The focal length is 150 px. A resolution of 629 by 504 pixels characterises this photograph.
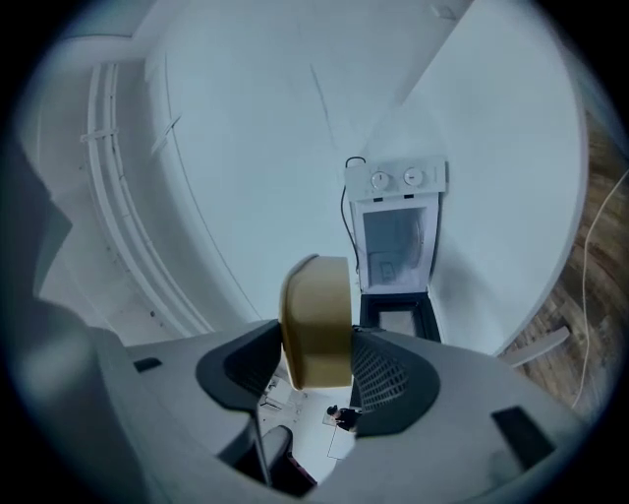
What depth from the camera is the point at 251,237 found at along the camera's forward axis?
3.451 feet

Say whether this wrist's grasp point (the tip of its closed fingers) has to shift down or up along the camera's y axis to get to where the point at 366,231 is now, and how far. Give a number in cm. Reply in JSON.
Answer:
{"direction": "up", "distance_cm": 11.1}

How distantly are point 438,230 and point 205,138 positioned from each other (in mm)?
1388

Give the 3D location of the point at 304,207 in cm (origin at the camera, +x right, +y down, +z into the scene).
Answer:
(-6.1, -23.8, 80.5)

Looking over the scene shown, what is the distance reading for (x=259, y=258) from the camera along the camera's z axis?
1.14m

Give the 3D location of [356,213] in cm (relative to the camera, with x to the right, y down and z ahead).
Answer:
(12.3, -11.1, 43.0)

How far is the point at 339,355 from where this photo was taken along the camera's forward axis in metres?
0.09

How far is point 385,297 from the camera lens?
488 millimetres

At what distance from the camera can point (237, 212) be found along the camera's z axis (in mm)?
968

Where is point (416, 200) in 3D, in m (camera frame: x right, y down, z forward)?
(0.283, -0.139, 0.358)

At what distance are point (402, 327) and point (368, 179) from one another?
0.43 meters

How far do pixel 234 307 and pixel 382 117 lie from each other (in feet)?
7.97

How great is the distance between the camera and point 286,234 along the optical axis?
94.0 cm

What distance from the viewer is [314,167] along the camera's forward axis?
678mm

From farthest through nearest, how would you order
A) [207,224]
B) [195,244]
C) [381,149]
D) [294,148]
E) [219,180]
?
[195,244] → [207,224] → [219,180] → [294,148] → [381,149]

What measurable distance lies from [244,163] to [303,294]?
0.96m

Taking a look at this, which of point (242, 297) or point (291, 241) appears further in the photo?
point (242, 297)

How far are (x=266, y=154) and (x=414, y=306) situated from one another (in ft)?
3.16

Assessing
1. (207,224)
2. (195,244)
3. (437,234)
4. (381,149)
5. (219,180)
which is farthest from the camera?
(195,244)

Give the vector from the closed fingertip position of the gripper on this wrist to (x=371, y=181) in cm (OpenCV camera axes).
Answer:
(15.1, -22.7, 23.7)

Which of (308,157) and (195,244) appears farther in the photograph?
(195,244)

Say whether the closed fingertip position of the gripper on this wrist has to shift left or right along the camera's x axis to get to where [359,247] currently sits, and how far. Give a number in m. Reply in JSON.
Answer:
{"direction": "right", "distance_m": 0.154}

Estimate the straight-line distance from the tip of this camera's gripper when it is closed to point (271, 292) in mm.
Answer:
1343

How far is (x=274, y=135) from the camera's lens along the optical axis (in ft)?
2.09

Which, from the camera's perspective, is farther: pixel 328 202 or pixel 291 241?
pixel 291 241

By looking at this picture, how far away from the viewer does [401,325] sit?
0.39m

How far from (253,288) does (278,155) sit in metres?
1.23
